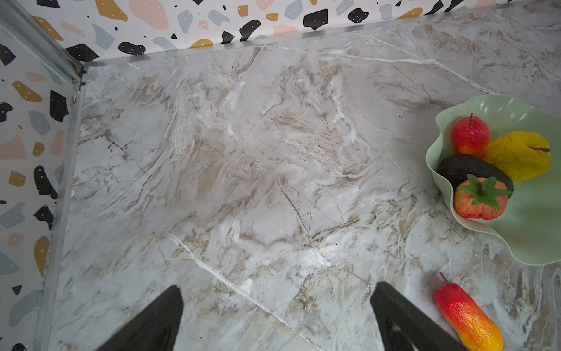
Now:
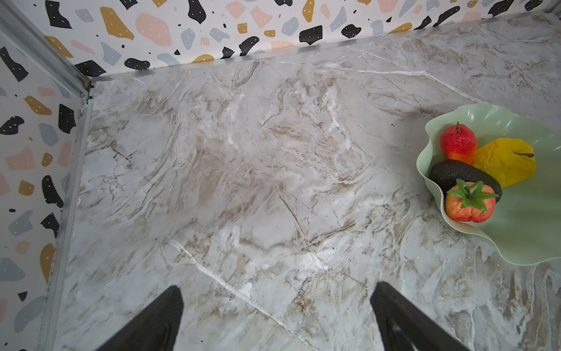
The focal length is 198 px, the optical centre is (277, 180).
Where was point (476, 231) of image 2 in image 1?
[486, 229]
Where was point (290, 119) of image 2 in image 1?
[293, 109]
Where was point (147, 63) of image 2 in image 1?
[142, 48]
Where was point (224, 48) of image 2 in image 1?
[224, 32]
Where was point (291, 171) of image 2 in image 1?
[293, 164]
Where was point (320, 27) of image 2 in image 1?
[325, 11]
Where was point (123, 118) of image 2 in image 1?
[117, 106]
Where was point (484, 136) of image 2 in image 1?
[497, 129]
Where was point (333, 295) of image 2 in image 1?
[336, 292]
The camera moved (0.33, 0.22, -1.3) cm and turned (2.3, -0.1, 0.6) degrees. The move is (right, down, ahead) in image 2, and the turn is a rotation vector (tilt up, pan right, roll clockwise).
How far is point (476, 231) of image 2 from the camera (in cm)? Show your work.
In image 1: (486, 229)
Lens distortion: small
Corrected for the turn = (486, 229) rotated by (-2.3, 0.1, -0.6) degrees = (490, 235)
Parallax in x = 490 − 476 = 14 px
Pixels from centre = 490 − 277 = 213 px
Depth = (focal length × move right − pixels from centre × move ahead) ÷ parallax = (198 × 0.33 − 213 × (-1.3)) ÷ 14 = (65.34 − (-276.9)) ÷ 14 = 342.24 ÷ 14 = 24.4 cm
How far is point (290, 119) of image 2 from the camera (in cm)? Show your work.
In image 1: (293, 109)
Lens distortion: small
Corrected for the turn = (293, 109) rotated by (-2.3, 0.1, -0.6) degrees = (292, 118)
Parallax in x = 292 − 290 = 2 px, too small to triangulate
Depth ≈ 38.2 cm
